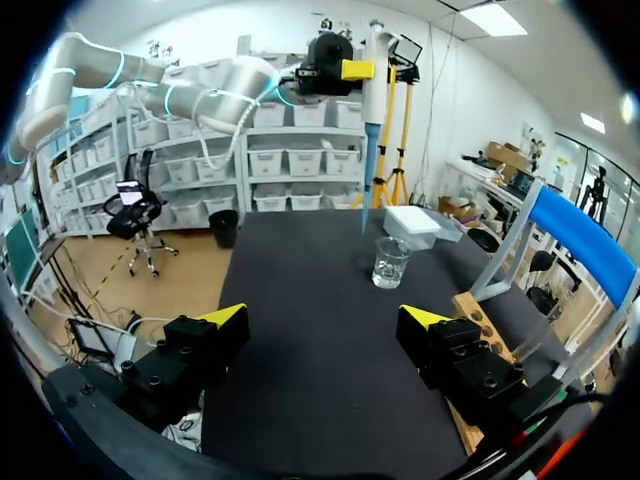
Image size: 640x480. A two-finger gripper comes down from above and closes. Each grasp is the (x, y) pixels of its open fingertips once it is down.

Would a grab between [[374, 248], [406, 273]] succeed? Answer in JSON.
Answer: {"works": true}

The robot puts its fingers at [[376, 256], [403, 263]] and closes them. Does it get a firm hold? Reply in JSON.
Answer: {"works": false, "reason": "too_narrow"}

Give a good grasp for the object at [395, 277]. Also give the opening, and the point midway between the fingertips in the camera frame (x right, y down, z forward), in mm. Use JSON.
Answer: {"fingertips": [[367, 253], [412, 266]], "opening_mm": 89, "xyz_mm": [121, 49, 375]}

